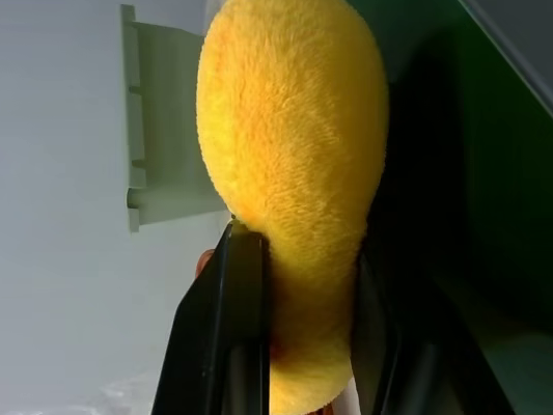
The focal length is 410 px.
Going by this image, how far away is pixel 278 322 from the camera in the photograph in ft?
0.26

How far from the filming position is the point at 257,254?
0.07 meters

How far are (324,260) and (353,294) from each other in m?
0.01

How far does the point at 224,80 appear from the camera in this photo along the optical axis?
0.234 feet

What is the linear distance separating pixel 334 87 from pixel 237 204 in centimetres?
2.7

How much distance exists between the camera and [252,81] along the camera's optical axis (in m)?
0.07

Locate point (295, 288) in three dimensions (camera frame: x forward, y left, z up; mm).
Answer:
(75, -3, -15)

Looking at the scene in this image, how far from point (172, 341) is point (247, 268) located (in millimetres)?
16

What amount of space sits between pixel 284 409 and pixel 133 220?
440 mm

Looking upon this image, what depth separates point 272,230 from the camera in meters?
0.07

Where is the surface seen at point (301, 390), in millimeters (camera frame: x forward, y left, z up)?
(85, -5, -38)

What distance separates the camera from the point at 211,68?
0.07 m

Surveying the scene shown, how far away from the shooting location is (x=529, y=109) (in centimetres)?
7.2

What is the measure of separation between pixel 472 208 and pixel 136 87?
1.480 ft

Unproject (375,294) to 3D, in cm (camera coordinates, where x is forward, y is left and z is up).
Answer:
(6.8, -1.6, -1.4)

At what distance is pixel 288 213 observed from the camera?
70mm

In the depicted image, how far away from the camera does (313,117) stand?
0.07 m
